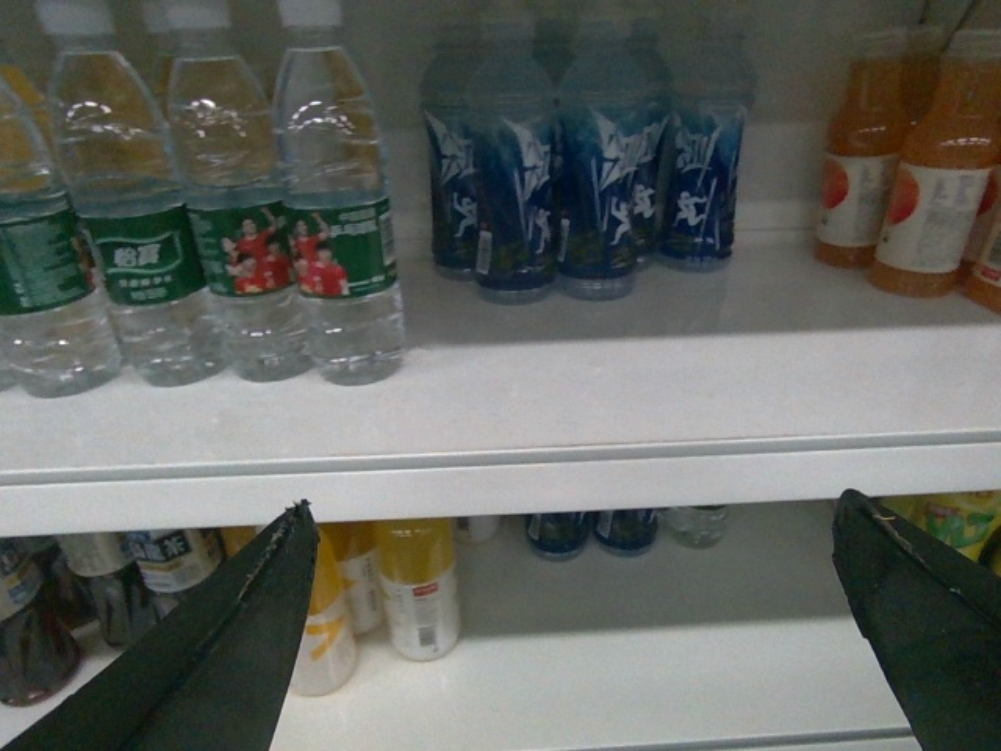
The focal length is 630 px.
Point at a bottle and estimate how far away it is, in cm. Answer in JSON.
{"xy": [338, 215], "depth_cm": 35.5}
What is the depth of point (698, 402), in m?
0.387
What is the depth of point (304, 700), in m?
0.539
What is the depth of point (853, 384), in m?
0.402
